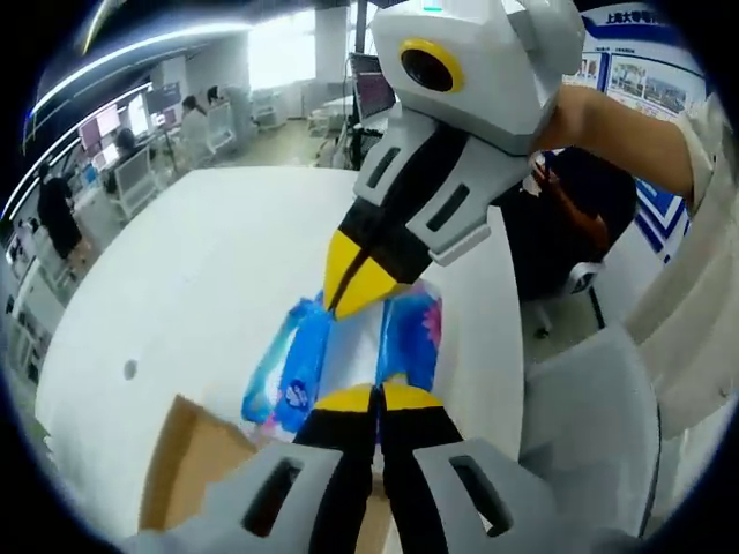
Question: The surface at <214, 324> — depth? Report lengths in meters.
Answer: Roughly 0.312 meters.

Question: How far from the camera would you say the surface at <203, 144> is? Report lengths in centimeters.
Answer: 196.8 centimeters.

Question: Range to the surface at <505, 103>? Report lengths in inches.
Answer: Roughly 2.4 inches from the viewpoint.

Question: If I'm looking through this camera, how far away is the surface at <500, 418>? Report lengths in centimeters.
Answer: I'd say 23.8 centimeters.

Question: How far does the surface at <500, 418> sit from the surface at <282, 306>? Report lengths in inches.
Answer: Straight line: 13.4 inches.

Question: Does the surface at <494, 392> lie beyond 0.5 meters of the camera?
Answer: No.

